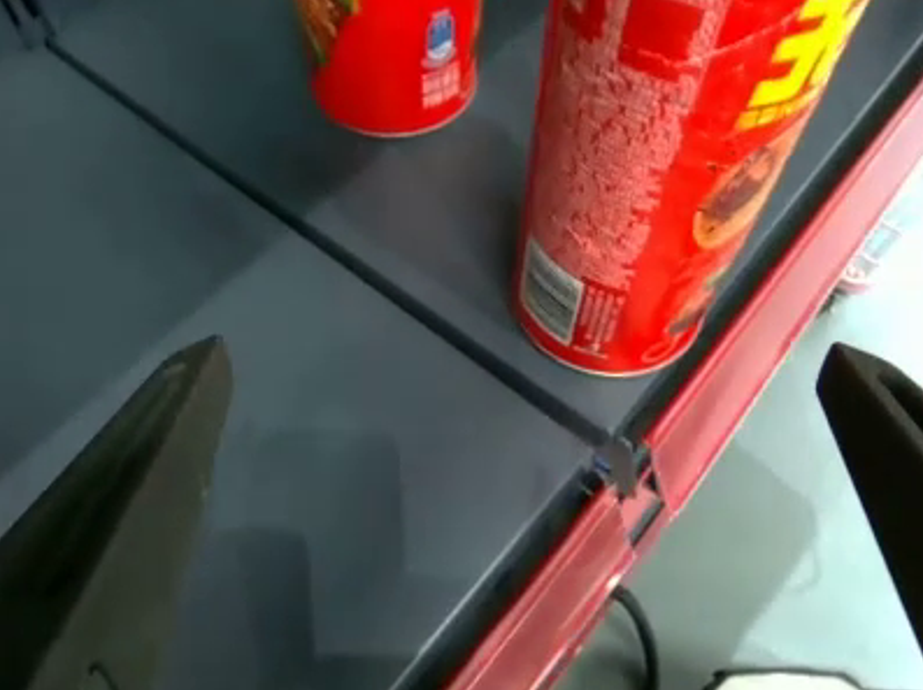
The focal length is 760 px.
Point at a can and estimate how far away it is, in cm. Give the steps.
Position in the image: (389, 19)
Opposite edges: (312, 53), (475, 53)
Span in pixels = 475 − 312 = 163 px
Real span ≈ 5.9 cm
Distance = focal length × real span / span in pixels = 760 × 5.9 / 163 = 27.5 cm
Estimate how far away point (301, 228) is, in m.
0.280
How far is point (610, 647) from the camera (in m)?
1.109
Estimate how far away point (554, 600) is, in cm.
23.5
